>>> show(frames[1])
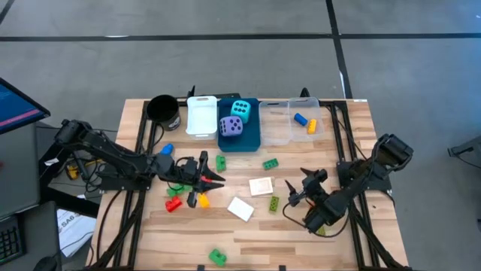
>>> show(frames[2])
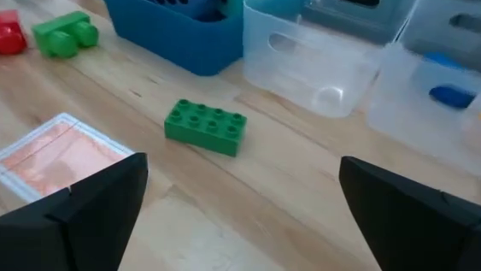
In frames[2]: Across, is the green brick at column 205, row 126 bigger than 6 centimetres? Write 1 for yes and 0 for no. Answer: 0
